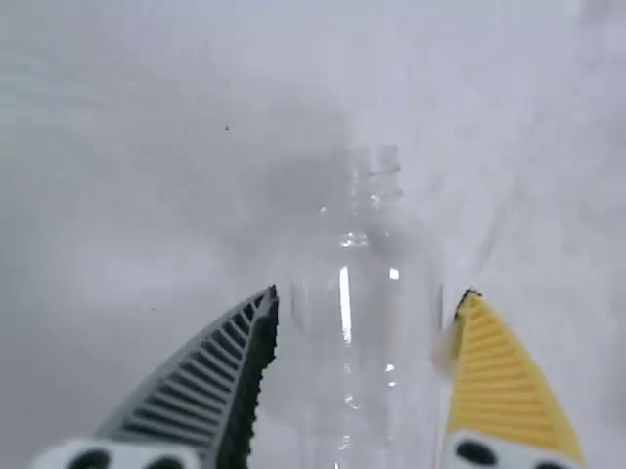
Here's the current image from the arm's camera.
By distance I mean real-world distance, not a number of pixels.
The direct distance between the spot at pixel (603,290) and the spot at pixel (109,266) works out to 161 millimetres.
Comparing how far the spot at pixel (540,418) and the spot at pixel (603,290) are from the camera, the nearer is the spot at pixel (540,418).
In this image, the depth of the spot at pixel (529,53) is roughly 126 millimetres.
Measured from the camera, the spot at pixel (89,73) is 132 millimetres away.
